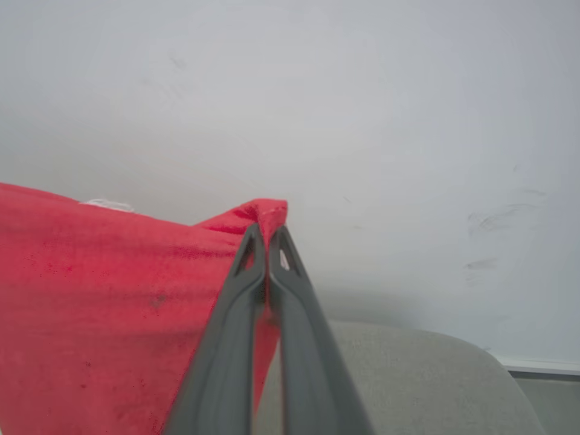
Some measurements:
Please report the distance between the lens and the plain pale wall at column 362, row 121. About 14.3 in
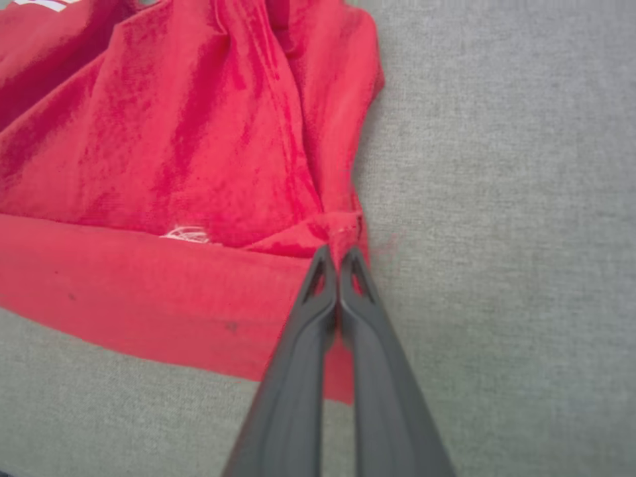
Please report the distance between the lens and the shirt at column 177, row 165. About 7.1 in
